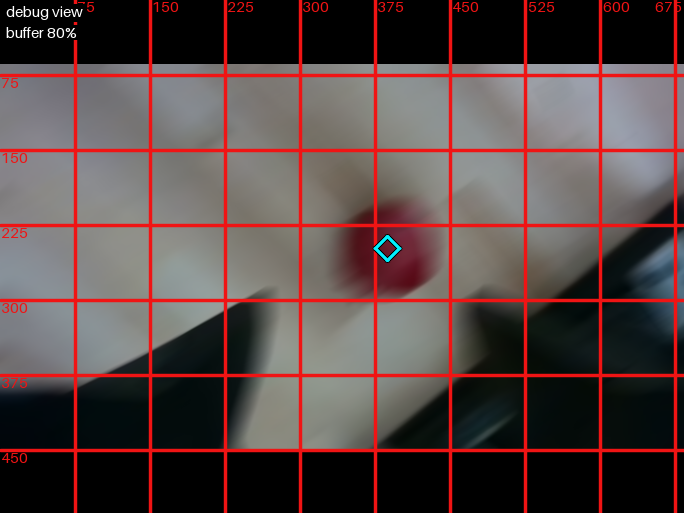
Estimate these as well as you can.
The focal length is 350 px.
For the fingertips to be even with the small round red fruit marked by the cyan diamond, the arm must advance 2.3in.
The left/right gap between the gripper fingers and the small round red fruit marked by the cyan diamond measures 0.5in right.
